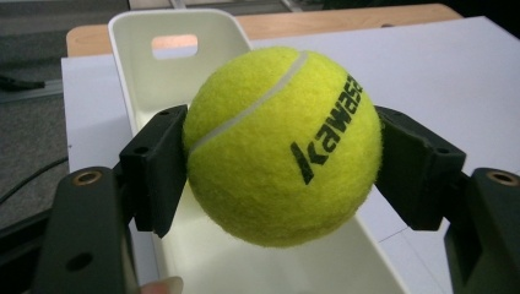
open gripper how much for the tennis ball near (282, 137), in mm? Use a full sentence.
The width across the tennis ball near (282, 137) works out to 65 mm.

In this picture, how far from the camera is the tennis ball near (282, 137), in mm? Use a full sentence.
Seen from the camera, the tennis ball near (282, 137) lies at a depth of 73 mm.

